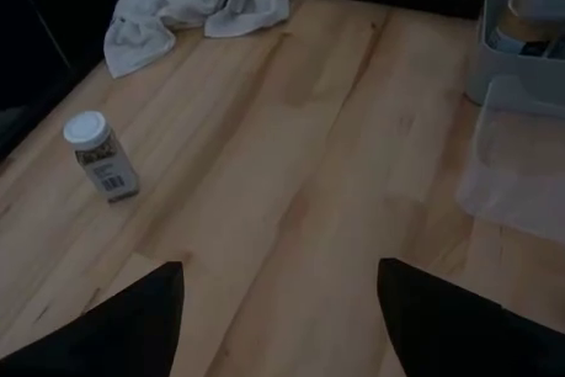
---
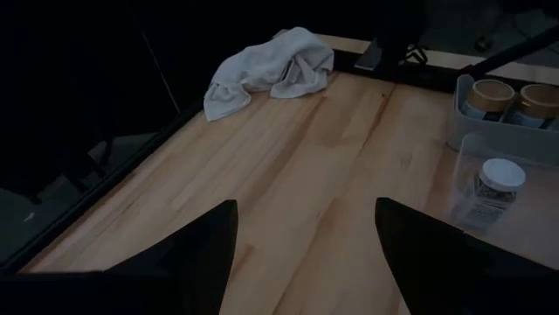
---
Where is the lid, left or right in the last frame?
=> Right
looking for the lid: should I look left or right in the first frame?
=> Left
